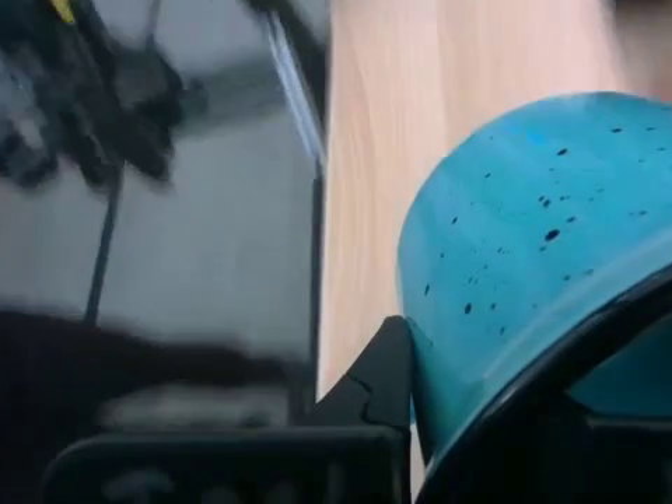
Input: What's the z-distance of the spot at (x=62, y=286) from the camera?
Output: Relative to the camera, the spot at (x=62, y=286) sits at a depth of 170 centimeters.
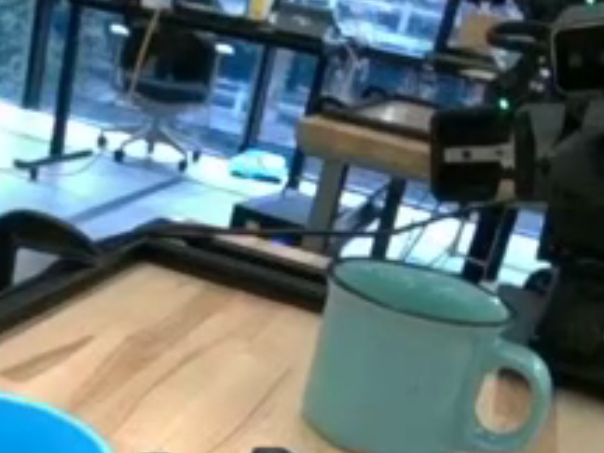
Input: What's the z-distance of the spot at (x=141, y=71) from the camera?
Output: Relative to the camera, the spot at (x=141, y=71) sits at a depth of 454 centimeters.
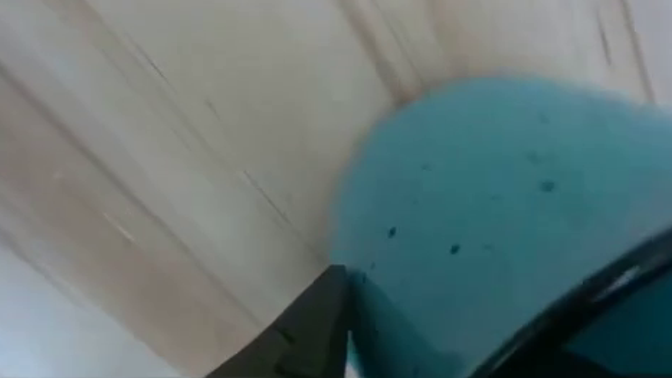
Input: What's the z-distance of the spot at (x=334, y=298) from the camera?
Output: Relative to the camera, the spot at (x=334, y=298) sits at a depth of 9 centimeters.
